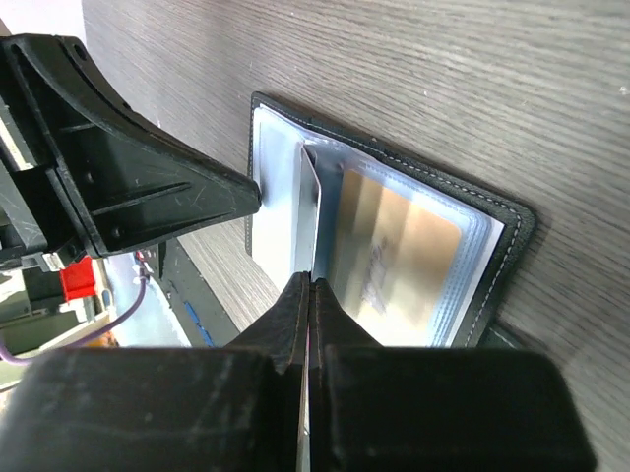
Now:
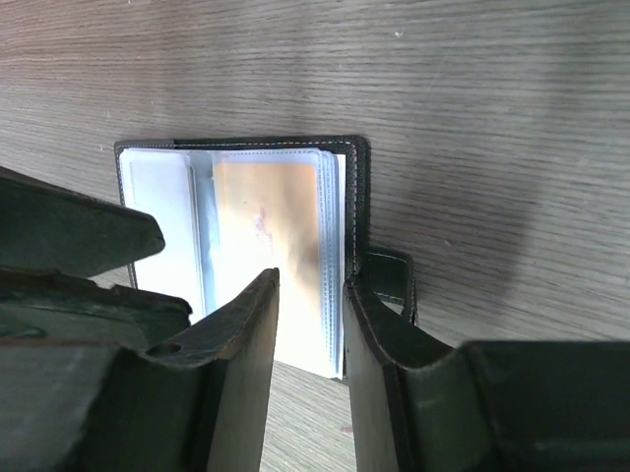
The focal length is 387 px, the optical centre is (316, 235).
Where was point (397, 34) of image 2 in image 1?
[622, 90]
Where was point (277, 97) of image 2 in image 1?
[431, 112]
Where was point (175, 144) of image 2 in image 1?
[310, 122]
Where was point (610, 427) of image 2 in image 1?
on the gripper
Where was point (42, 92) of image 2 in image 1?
[197, 21]
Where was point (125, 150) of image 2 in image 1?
[260, 106]
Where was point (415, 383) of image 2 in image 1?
on the gripper
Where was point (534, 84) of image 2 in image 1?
out of view
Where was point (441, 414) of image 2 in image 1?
on the gripper
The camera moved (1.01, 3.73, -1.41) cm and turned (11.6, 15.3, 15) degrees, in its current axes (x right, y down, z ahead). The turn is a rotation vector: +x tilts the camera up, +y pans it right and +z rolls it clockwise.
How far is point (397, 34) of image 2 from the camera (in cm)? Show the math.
Same point in image 1: (622, 90)
Lens distortion: small
Corrected for the turn = (622, 90) rotated by (-11.6, -15.3, -15) degrees = (441, 140)
Shift in y = 140 - 34 = 106 px
Pixels from centre = 140 - 235 = -95 px
Depth = (focal length * move down - pixels from centre * move ahead) / shift = (387 * 3.73 - (-95) * (-1.41)) / 106 = (1443.51 - 133.95) / 106 = 1309.56 / 106 = 12.4 cm
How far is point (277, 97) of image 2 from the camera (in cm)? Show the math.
Same point in image 1: (431, 112)
Lens distortion: small
Corrected for the turn = (431, 112) rotated by (-11.6, -15.3, -15) degrees = (300, 186)
Shift in y = 186 - 97 = 89 px
Pixels from centre = 186 - 235 = -49 px
Depth = (focal length * move down - pixels from centre * move ahead) / shift = (387 * 3.73 - (-49) * (-1.41)) / 89 = (1443.51 - 69.09) / 89 = 1374.42 / 89 = 15.4 cm
